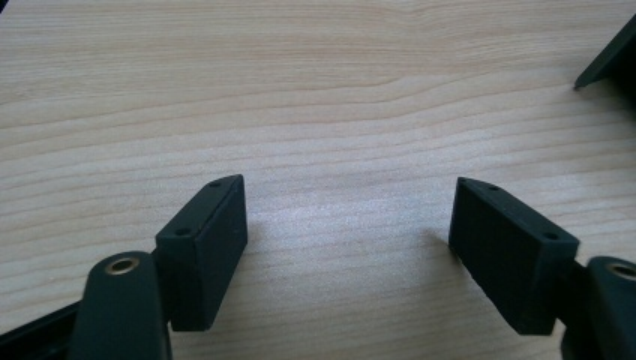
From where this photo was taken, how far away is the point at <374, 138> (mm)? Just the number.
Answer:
129
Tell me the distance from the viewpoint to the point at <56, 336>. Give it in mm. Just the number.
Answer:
60
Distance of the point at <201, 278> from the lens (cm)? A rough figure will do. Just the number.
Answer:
7
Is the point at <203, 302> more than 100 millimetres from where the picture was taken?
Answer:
No.
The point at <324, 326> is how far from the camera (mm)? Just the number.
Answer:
96
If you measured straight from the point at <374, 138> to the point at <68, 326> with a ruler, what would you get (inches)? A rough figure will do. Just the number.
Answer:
4
